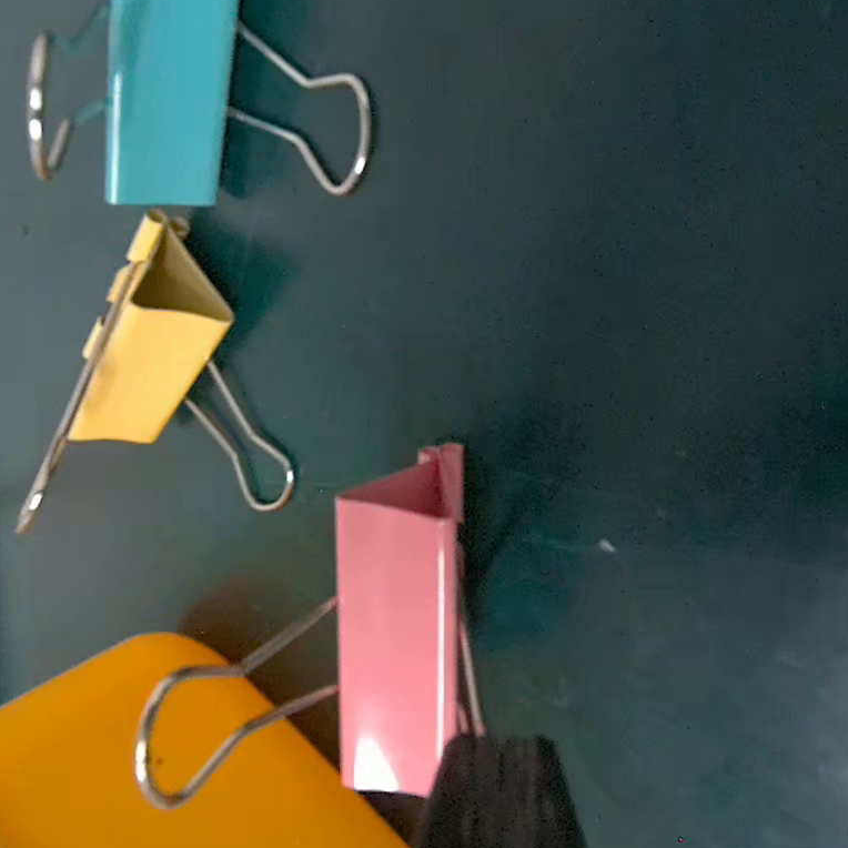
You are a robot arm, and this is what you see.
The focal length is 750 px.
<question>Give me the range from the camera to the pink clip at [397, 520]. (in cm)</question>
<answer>approx. 11.8 centimetres</answer>
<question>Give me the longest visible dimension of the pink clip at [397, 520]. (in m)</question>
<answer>approx. 0.051 metres</answer>
